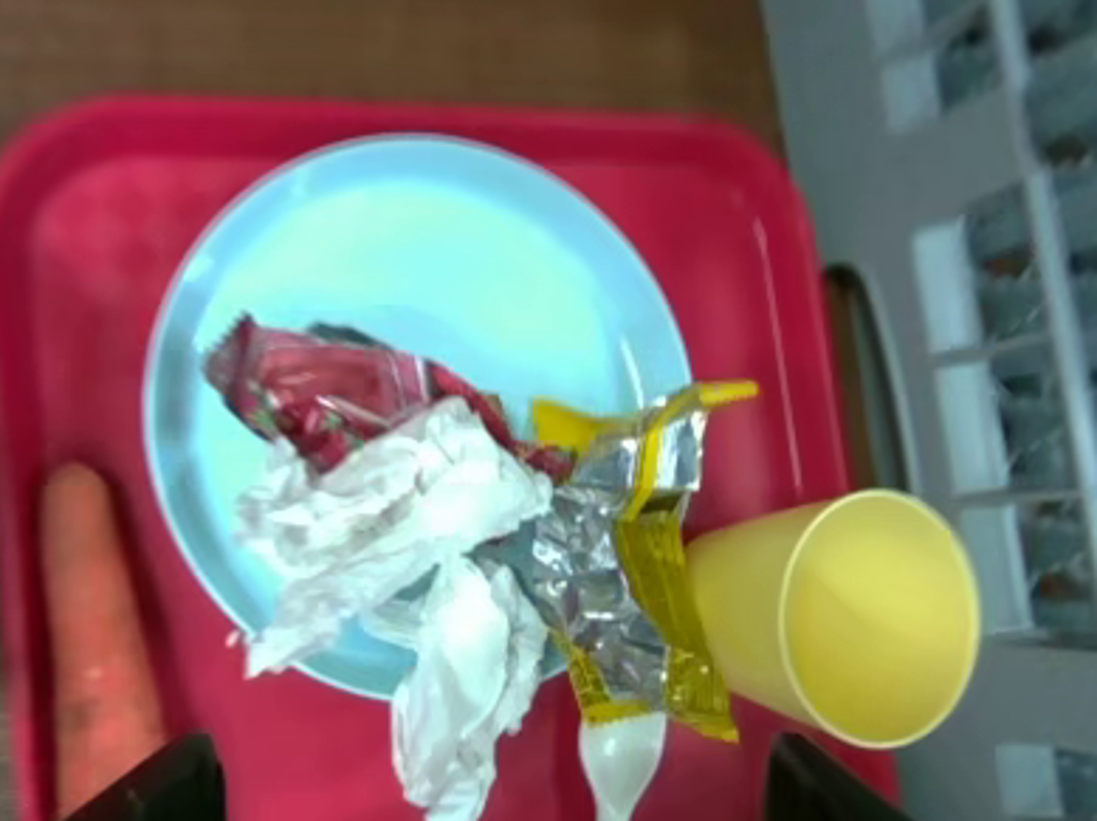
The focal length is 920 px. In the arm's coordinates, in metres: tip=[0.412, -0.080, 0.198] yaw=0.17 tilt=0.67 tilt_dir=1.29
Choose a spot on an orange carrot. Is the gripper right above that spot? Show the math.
Orange carrot: pixel (108, 706)
Where the gripper would land: (293, 653)
Error right in the picture ≈ -0.047 m
Error up in the picture ≈ -0.014 m
Picture right, in the arm's axes = (cos(yaw), sin(yaw)) = (cos(0.17), sin(0.17)) = (0.986, 0.169)
Picture up, in the arm's axes = (-sin(yaw), cos(yaw)) = (-0.169, 0.986)
Move = error right · picture right + error up · picture up = -0.047 · (0.986, 0.169) + (-0.014) · (-0.169, 0.986) = (-0.044, -0.022) m
Target = tip + move = (0.412, -0.080) + (-0.044, -0.022) = (0.368, -0.102) m
Length of the move = √((-0.044)² + (-0.022)²) = 0.049 m
Lined up (within 0.02 m)? 0.049 ≥ 0.02, so no
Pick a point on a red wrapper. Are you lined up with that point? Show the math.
Red wrapper: pixel (320, 393)
Where the gripper would land: (293, 653)
Error right in the picture ≈ 0.006 m
Error up in the picture ≈ 0.076 m
Picture right, in the arm's axes = (cos(yaw), sin(yaw)) = (cos(0.17), sin(0.17)) = (0.986, 0.169)
Picture up, in the arm's axes = (-sin(yaw), cos(yaw)) = (-0.169, 0.986)
Move = error right · picture right + error up · picture up = 0.006 · (0.986, 0.169) + 0.076 · (-0.169, 0.986) = (-0.007, 0.076) m
Target = tip + move = (0.412, -0.080) + (-0.007, 0.076) = (0.405, -0.004) m
Length of the move = √((-0.007)² + 0.076²) = 0.076 m
Lined up (within 0.02 m)? 0.076 ≥ 0.02, so no
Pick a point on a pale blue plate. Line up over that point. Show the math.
Pale blue plate: pixel (415, 241)
Where the gripper would land: (293, 653)
Error right in the picture ≈ 0.040 m
Error up in the picture ≈ 0.137 m
Picture right, in the arm's axes = (cos(yaw), sin(yaw)) = (cos(0.17), sin(0.17)) = (0.986, 0.169)
Picture up, in the arm's axes = (-sin(yaw), cos(yaw)) = (-0.169, 0.986)
Move = error right · picture right + error up · picture up = 0.040 · (0.986, 0.169) + 0.137 · (-0.169, 0.986) = (0.016, 0.142) m
Target = tip + move = (0.412, -0.080) + (0.016, 0.142) = (0.428, 0.062) m
Length of the move = √(0.016² + 0.142²) = 0.143 m
Lined up to begin with (within 0.02 m)? 0.143 ≥ 0.02, so no
